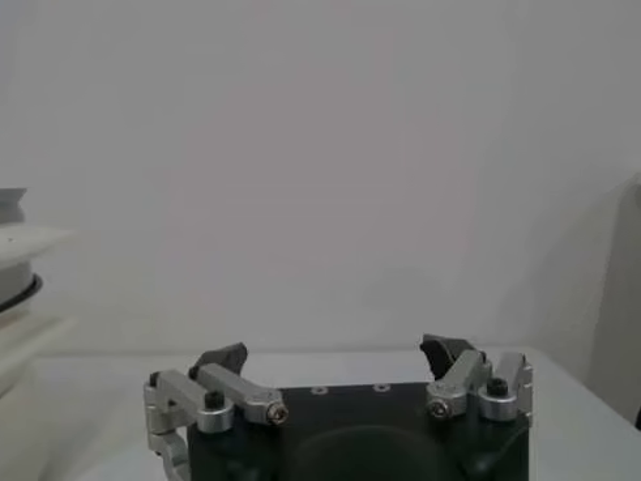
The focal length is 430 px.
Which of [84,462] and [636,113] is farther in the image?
[636,113]

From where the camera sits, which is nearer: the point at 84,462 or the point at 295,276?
the point at 84,462

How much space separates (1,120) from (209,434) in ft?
1.76

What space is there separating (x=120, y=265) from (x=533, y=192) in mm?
492

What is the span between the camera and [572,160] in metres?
0.47

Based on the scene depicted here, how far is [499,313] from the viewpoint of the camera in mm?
509

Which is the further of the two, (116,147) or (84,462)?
(116,147)

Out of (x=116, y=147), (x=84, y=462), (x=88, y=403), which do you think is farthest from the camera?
(x=116, y=147)

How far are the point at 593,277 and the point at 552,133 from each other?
0.17 metres

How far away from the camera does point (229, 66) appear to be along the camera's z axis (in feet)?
1.54

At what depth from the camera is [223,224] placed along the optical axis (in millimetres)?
506

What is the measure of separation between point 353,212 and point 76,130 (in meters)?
0.34

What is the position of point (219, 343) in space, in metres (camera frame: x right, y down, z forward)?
(-0.128, 0.130, 0.542)

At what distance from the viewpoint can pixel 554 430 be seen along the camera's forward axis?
35.2 centimetres

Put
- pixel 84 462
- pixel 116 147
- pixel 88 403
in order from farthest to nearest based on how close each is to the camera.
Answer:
pixel 116 147 → pixel 88 403 → pixel 84 462

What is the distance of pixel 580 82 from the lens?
1.485 ft

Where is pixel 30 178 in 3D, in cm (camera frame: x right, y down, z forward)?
(-34.9, -7.4, 50.8)

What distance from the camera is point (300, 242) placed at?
0.51m

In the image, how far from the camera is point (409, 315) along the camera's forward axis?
1.695 ft

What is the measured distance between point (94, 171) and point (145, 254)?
0.370 ft

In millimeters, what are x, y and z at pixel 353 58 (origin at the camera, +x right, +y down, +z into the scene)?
(34, -194, 461)

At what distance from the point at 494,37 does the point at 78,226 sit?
51.6cm

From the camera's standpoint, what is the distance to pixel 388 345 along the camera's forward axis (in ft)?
1.73
